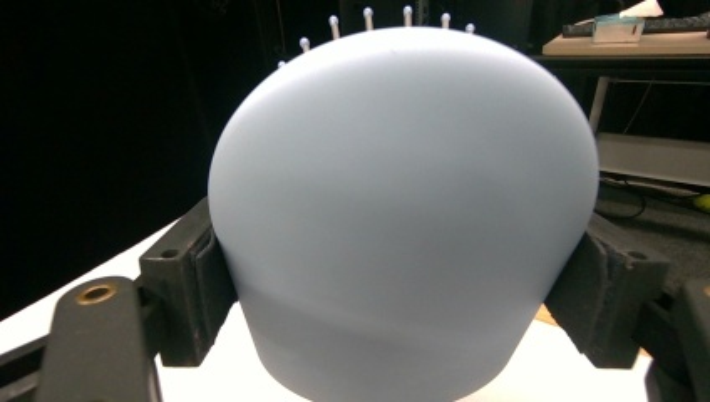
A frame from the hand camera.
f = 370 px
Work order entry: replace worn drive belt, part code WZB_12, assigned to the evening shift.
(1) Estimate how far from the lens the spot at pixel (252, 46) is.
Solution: roughly 1.297 m
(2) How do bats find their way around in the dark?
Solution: Many bats use echolocation, making high-pitched calls and listening for the echoes.
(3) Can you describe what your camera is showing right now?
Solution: A smooth, rounded object with a row of small ball-tipped pins along its top edge is held between two gripper jaws above a bright white surface.
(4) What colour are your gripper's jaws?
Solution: Dark grey or black
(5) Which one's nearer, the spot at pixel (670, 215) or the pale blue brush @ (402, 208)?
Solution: the pale blue brush @ (402, 208)
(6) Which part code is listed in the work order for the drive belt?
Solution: WZB_12
